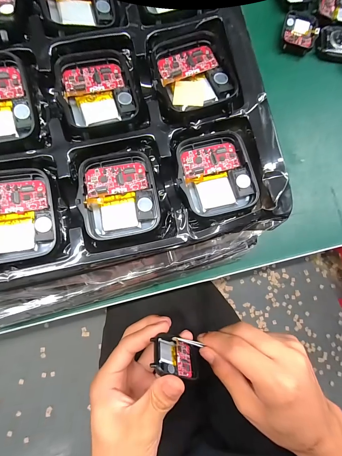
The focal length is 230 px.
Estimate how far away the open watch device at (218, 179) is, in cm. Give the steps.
Opposite edges: (205, 135), (226, 213)
Actual size: about 4.2 cm
Apparent size = sqrt((226 - 205)^2 + (213 - 135)^2) = 81 px
Depth = focal length * actual size / apparent size = 230 * 4.2 / 81 = 11.9 cm
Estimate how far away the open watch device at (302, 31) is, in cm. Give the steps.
Opposite edges: (300, 12), (300, 56)
Actual size: about 4.9 cm
Apparent size = 56 - 12 = 44 px
Depth = focal length * actual size / apparent size = 230 * 4.9 / 44 = 25.6 cm
